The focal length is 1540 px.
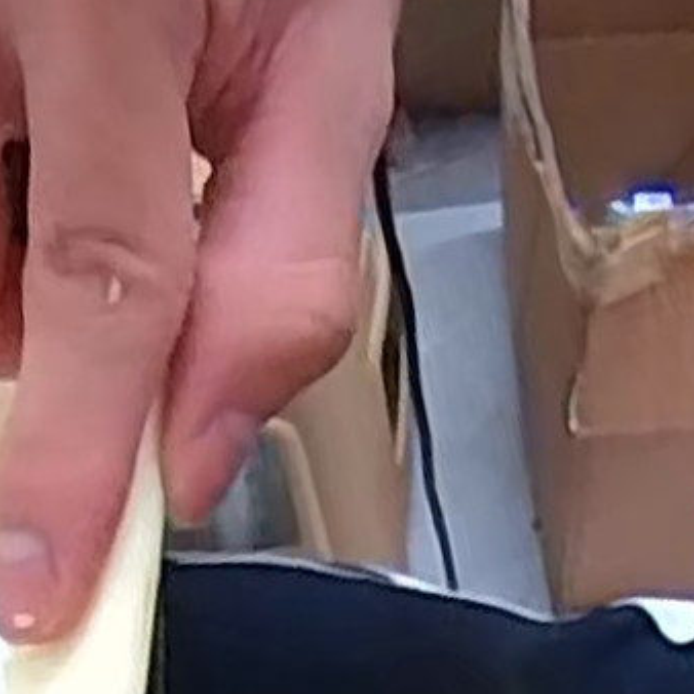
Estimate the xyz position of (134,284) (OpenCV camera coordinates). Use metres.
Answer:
(-0.025, -0.007, 0.184)

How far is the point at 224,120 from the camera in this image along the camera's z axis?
7.83 inches

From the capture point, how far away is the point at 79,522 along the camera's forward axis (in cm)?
18.7

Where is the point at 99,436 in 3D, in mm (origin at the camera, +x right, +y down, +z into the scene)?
(-30, 11, 187)

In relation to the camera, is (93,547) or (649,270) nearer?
(93,547)

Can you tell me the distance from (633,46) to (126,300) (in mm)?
1119

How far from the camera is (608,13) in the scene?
3.913 feet

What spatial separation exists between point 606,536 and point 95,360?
0.929 meters

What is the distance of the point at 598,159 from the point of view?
4.387 ft

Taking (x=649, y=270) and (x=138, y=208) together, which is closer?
(x=138, y=208)

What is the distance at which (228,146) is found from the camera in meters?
0.200

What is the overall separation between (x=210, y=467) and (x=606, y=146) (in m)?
1.172

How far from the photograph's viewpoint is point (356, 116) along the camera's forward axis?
0.202 m

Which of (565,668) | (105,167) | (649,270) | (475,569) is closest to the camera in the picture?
(105,167)

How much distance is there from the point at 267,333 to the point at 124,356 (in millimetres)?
19

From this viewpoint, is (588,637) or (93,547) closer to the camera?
(93,547)

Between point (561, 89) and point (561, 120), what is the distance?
3.1 cm

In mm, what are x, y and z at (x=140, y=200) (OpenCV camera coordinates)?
(-24, -17, 182)

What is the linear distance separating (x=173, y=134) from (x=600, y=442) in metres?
0.872

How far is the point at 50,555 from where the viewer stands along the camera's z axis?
0.616 feet

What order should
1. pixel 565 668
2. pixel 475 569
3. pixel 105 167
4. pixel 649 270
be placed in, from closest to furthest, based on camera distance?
pixel 105 167 < pixel 565 668 < pixel 649 270 < pixel 475 569

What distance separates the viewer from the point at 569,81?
1257 mm

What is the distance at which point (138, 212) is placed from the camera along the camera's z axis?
182 mm
